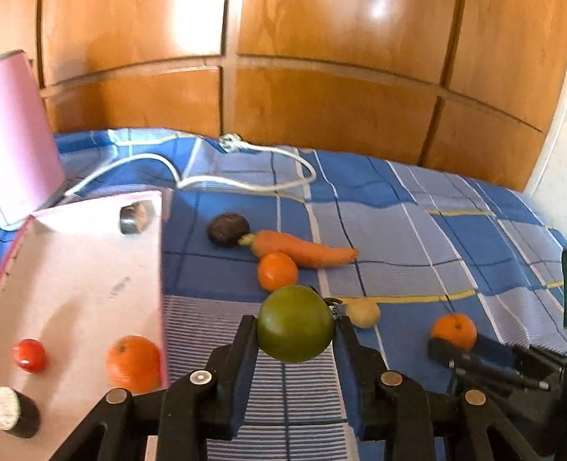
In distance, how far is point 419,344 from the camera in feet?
0.681

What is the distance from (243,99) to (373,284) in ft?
1.180

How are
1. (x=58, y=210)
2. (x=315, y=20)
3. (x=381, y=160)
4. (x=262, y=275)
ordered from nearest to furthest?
(x=262, y=275), (x=58, y=210), (x=315, y=20), (x=381, y=160)

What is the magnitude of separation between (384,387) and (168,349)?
16.9cm

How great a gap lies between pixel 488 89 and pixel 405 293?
0.487 metres

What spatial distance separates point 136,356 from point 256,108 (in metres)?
0.419

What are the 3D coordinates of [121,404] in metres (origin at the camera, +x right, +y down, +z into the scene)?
(-0.046, 0.048, 0.059)

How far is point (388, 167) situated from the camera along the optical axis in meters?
0.462

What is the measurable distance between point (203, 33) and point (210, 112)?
0.141 meters

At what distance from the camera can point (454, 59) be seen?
38.6 cm

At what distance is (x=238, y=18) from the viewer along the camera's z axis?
1.151 ft

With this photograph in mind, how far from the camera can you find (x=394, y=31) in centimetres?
36.6

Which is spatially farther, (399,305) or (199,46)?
(199,46)

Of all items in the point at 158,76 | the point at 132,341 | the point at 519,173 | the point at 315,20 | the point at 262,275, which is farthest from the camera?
the point at 519,173

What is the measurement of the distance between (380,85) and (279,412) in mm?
492

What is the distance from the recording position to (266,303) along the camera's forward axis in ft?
0.377

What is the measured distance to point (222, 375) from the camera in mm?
77

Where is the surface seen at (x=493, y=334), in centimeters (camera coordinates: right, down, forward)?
(20.7, 9.9, 20.9)

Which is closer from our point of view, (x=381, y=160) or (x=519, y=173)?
(x=381, y=160)

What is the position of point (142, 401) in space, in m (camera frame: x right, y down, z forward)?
(-0.044, 0.051, 0.067)

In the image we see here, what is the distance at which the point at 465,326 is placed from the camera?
0.186 m

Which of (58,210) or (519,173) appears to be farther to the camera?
(519,173)

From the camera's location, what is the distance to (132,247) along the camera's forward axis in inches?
10.31
